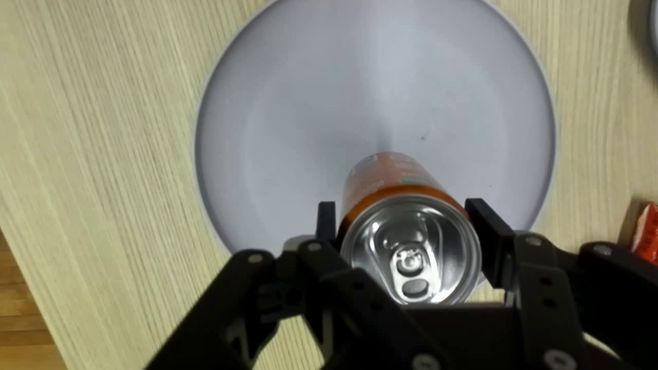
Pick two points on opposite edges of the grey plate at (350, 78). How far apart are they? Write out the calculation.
Physical span: about 25.3 cm
Edges: (195, 134), (550, 99)
Span in pixels = sqrt((550 - 195)^2 + (134 - 99)^2) = 357 px
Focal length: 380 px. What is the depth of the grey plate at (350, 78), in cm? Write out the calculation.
Distance = focal length * physical span / span in pixels = 380 * 25.3 / 357 = 26.9 cm
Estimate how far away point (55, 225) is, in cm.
31.7
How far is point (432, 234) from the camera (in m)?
0.145
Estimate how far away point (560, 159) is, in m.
0.287
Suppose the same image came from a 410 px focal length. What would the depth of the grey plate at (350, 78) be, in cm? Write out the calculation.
Distance = focal length * physical span / span in pixels = 410 * 25.3 / 357 = 29.1 cm
